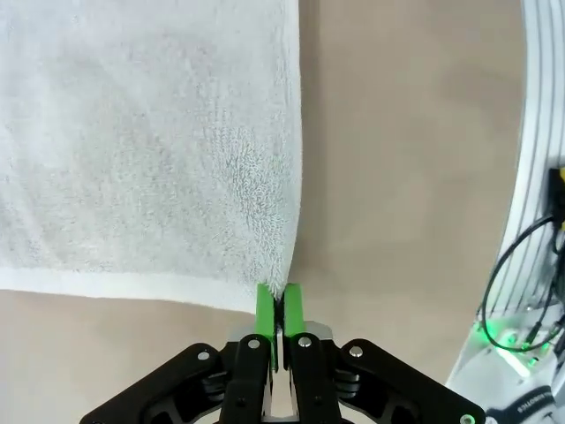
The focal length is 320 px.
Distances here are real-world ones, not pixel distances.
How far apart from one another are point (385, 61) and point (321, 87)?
1.40 inches

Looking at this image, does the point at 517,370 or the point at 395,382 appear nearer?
the point at 395,382

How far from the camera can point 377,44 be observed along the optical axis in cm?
13.6

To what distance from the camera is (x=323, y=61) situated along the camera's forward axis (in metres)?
0.138

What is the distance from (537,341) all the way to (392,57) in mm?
467

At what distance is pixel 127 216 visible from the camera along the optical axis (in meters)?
0.154

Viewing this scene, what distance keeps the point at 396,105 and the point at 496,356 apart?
422 millimetres

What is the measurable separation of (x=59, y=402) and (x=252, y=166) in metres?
0.281

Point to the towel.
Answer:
(151, 150)

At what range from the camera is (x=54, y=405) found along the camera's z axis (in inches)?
8.34

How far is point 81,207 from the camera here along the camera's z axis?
0.151m

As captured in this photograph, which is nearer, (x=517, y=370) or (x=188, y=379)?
(x=188, y=379)

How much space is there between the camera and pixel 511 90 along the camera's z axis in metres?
0.146

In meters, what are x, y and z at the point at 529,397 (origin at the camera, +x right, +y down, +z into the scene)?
(0.328, 0.238, 0.280)

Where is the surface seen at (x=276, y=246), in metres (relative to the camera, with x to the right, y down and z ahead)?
(-0.002, 0.014, 0.152)

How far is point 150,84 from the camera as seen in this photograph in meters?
0.132

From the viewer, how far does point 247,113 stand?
0.138m

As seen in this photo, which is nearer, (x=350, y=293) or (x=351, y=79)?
(x=351, y=79)
